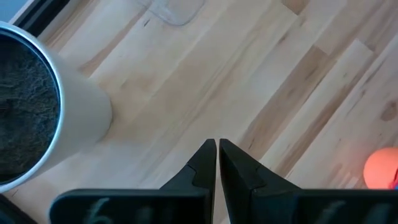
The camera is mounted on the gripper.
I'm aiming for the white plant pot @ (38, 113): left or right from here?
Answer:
That's left.
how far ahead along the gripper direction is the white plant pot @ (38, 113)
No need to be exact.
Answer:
Approx. 6 centimetres.
